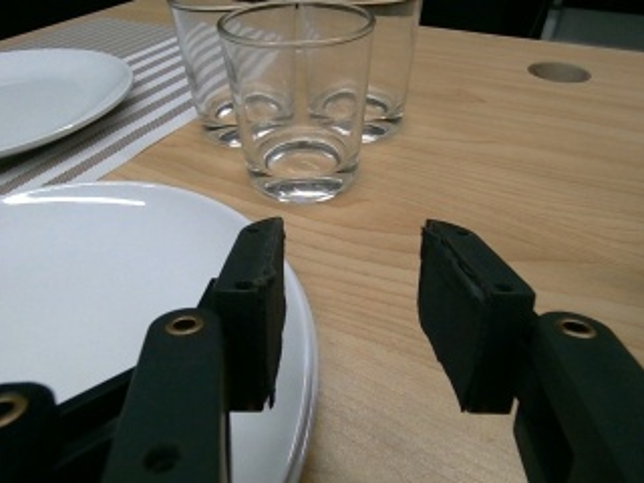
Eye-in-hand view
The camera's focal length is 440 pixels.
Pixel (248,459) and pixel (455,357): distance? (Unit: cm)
roughly 7.0 centimetres
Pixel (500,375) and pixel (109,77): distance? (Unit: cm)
roughly 36.4 centimetres
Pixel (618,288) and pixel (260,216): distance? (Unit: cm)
roughly 16.6 centimetres
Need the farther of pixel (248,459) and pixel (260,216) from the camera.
pixel (260,216)
